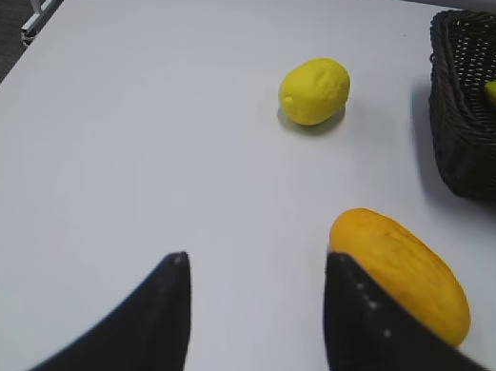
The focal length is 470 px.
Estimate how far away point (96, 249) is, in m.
0.38
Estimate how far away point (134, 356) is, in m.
0.07
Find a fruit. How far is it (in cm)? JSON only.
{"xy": [403, 265], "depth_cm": 33.5}
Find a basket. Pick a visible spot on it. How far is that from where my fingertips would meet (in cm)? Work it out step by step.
Where the fingertips would meet: at (258, 288), depth ~ 12.0 cm
Basket: at (491, 161), depth ~ 37.7 cm
Forward = object depth - fingertip depth = 37.7 - 12.0 = 25.7 cm
Right of the fingertips ~ 19.1 cm
Down from the fingertips ~ -3.3 cm
Distance = sqrt(forward**2 + right**2 + down**2) = sqrt(25.7**2 + 19.1**2 + (-3.3)**2) = 32.2 cm
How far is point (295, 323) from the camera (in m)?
0.35
